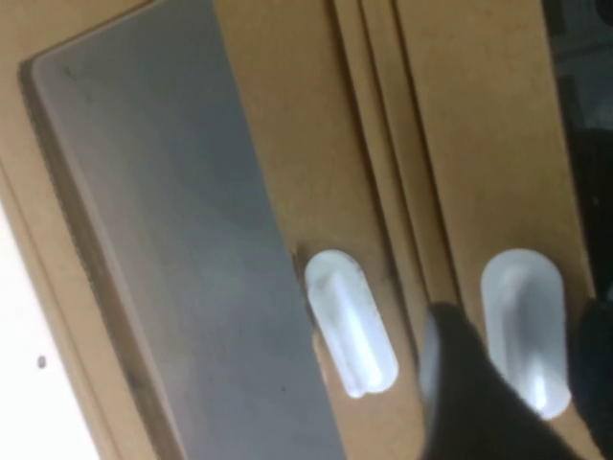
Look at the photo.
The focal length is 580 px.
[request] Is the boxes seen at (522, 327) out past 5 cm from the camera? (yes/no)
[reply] Yes.
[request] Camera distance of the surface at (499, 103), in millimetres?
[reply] 108 mm.
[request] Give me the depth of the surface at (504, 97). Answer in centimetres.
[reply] 10.8 cm.
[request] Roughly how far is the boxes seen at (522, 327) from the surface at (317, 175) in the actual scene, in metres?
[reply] 0.051 m.
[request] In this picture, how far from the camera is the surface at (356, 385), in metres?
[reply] 0.132 m.
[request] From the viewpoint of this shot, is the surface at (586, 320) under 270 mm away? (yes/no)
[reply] Yes.
